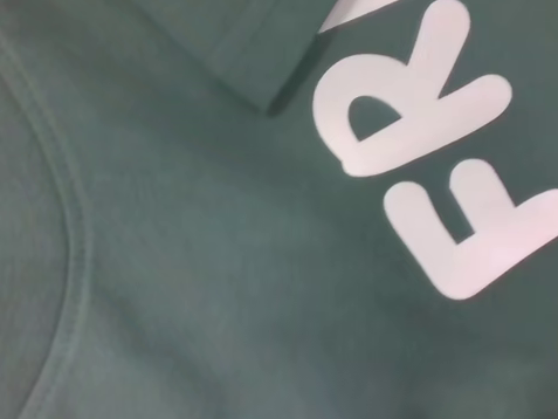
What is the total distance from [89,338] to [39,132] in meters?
0.054

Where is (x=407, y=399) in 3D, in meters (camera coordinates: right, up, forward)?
(0.035, -0.051, 0.191)

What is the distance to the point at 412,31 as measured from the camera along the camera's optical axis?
0.634 feet

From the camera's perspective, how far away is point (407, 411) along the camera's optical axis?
0.625 ft

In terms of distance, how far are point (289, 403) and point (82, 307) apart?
0.193 feet

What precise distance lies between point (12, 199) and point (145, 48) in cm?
5.1

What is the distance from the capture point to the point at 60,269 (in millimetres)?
184

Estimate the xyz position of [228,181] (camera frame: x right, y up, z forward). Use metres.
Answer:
(-0.013, 0.007, 0.189)

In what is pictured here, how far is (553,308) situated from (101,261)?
0.403 ft

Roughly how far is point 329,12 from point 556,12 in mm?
65

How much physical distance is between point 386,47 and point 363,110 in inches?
0.73

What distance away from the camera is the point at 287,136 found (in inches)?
7.53

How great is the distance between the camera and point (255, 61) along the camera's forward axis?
0.617ft

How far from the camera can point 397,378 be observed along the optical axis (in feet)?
0.625

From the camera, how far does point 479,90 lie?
0.637ft

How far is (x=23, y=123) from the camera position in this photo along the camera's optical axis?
0.601 feet

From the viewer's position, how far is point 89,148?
0.606 feet

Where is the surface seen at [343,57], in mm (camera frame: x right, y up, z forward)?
(18, 41, 192)
